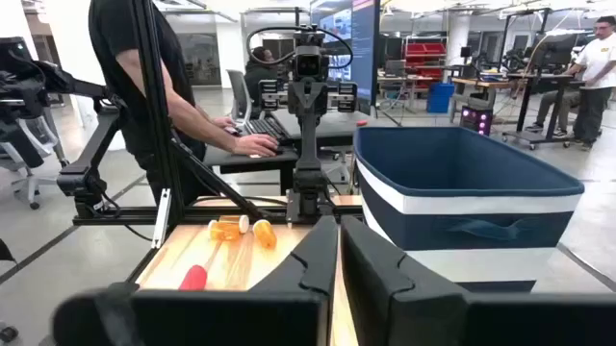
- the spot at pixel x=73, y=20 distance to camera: 11.4 feet
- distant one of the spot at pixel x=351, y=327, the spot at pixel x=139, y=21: the spot at pixel x=139, y=21
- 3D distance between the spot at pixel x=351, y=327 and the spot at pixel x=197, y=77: 17.6 feet
